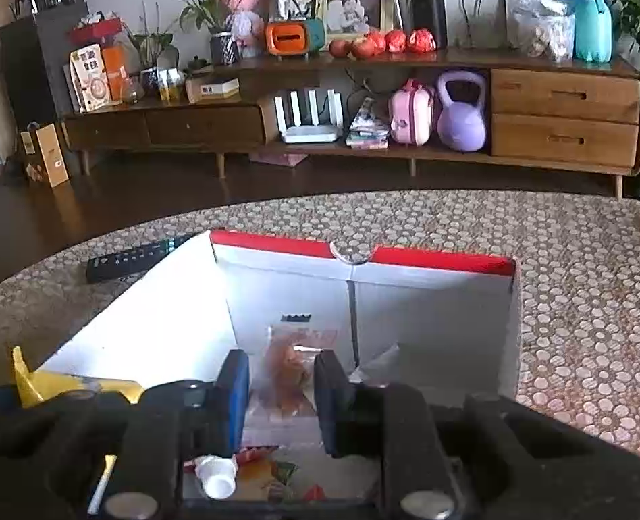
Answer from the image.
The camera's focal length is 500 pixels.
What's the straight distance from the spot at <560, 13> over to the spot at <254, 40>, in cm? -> 120 cm
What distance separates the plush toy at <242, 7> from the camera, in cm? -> 186 cm
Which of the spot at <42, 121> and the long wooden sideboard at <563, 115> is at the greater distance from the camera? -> the spot at <42, 121>
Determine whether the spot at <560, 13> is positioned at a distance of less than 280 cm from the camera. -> yes
